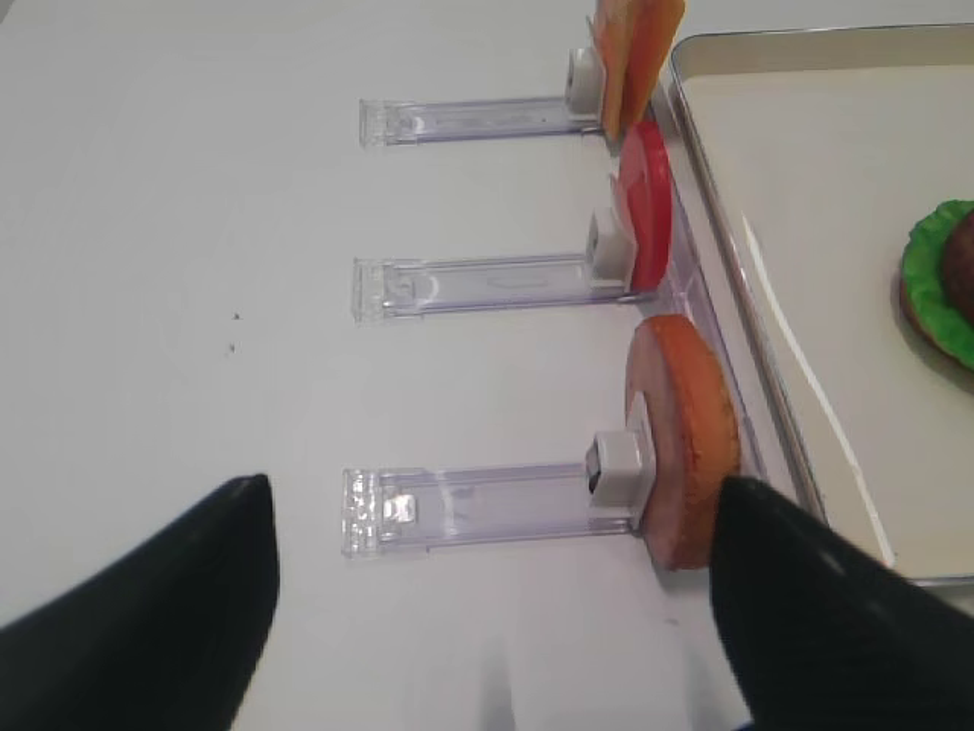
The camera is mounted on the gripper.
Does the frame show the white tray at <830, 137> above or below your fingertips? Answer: above
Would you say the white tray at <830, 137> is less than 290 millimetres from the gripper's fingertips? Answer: no
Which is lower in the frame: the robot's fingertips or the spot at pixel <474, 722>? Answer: the spot at pixel <474, 722>
